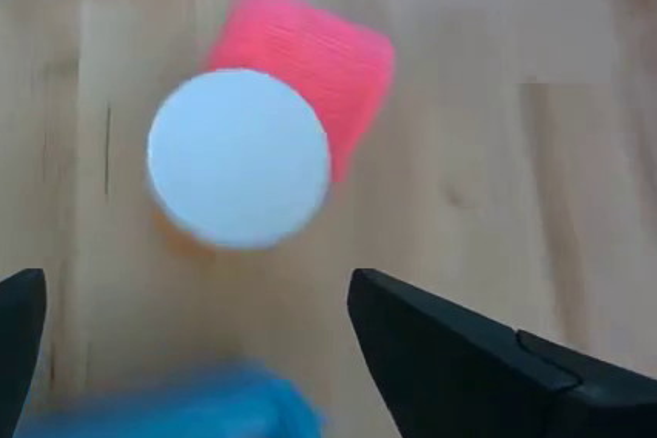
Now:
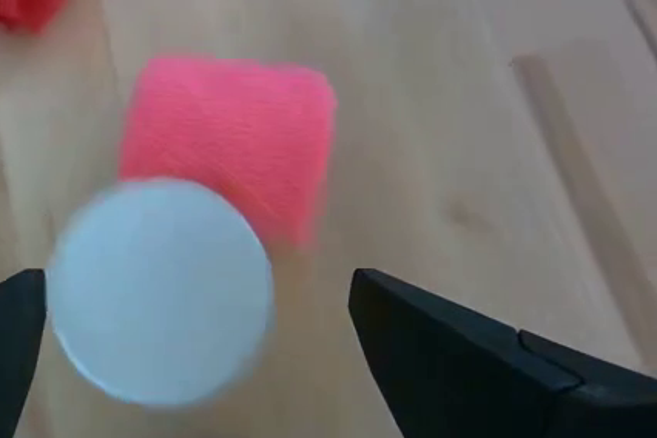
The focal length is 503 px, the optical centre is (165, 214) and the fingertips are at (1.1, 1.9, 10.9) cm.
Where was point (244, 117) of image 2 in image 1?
[316, 52]
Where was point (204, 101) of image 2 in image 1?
[289, 31]
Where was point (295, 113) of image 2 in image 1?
[358, 60]
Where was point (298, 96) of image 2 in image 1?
[364, 48]
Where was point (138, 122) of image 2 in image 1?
[232, 35]
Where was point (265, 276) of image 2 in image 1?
[321, 174]
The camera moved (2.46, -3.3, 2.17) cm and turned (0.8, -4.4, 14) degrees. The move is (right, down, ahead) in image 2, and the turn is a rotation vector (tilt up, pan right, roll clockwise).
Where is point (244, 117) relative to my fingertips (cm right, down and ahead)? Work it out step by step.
Same point in image 1: (316, 52)
Lens distortion: small
Corrected for the turn = (316, 52) rotated by (-0.8, 4.4, -14) degrees = (314, 19)
Disparity in y = 19 - 117 = -98 px
Pixels from centre = 19 - 214 = -195 px
Depth = (focal length · move down - pixels from centre · move ahead) / disparity = (503 · (-3.3) - (-195) · 2.17) / (-98) = (-1659.9 - (-423.15)) / (-98) = -1236.75 / (-98) = 12.6 cm
Right of the camera = (x - centre x) · depth / focal length = (244 - 165) · 12.6 / 503 = 2.0 cm
Down from the camera = (y - centre y) · depth / focal length = (117 - 214) · 12.6 / 503 = -2.4 cm
From the fingertips = (right, down, depth) - fingertips = (2.0, -2.4, 12.6) - (1.1, 1.9, 10.9) = (0.9, -4.3, 1.7) cm
Between the fingers? no
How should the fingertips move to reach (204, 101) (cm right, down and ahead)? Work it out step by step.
Same point in image 1: (289, 31)
Lens distortion: small
Corrected for the turn = (289, 31) rotated by (-0.8, 4.4, -14) degrees = (281, 6)
Disparity in y = 6 - 101 = -95 px
Pixels from centre = 6 - 214 = -208 px
Depth = (focal length · move down - pixels from centre · move ahead) / disparity = (503 · (-3.3) - (-208) · 2.17) / (-95) = (-1659.9 - (-451.36)) / (-95) = -1208.54 / (-95) = 12.7 cm
Right of the camera = (x - centre x) · depth / focal length = (204 - 165) · 12.7 / 503 = 1.0 cm
Down from the camera = (y - centre y) · depth / focal length = (101 - 214) · 12.7 / 503 = -2.9 cm
From the fingertips = (right, down, depth) - fingertips = (1.0, -2.9, 12.7) - (1.1, 1.9, 10.9) = (-0.1, -4.8, 1.8) cm
Between the fingers? no
